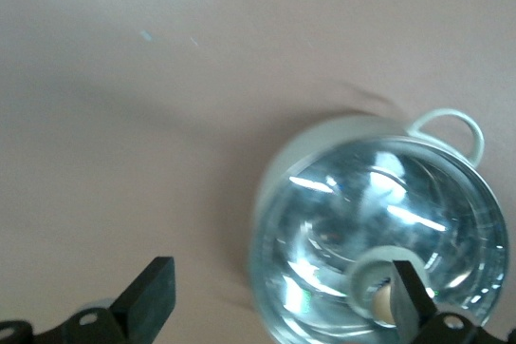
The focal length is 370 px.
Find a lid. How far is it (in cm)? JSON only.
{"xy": [361, 197], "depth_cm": 41.7}
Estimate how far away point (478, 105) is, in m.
0.45
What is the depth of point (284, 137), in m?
0.45
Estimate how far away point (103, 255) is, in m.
0.47
